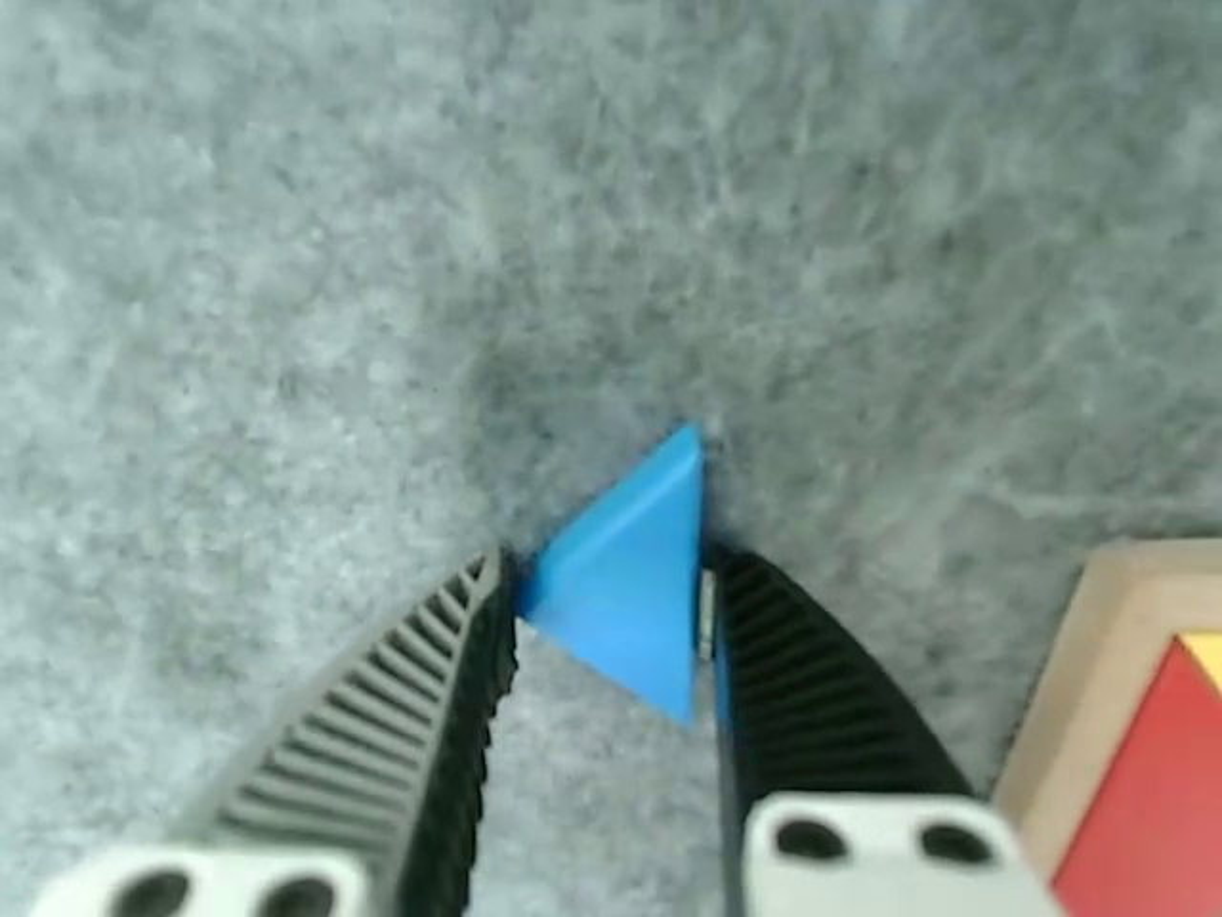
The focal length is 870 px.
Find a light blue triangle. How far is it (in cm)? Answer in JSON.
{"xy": [627, 574], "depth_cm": 10.8}
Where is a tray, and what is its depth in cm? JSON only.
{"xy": [1079, 686], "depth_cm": 12.2}
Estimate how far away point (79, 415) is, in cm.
10.4
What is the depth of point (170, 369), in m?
0.101
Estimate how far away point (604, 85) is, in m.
0.088
